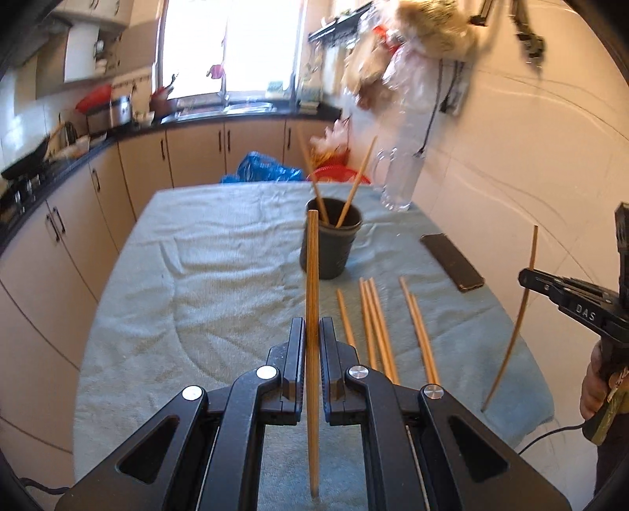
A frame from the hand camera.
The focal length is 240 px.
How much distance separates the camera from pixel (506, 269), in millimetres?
Maybe 463 millimetres.
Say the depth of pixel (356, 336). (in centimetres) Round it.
The depth is 30 centimetres.
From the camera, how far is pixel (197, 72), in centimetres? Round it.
That's 129 centimetres.
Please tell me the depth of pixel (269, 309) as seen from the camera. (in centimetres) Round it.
Depth: 31 centimetres.
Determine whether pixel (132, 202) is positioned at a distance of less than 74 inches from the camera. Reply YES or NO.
YES
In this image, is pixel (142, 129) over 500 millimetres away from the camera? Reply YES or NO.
YES
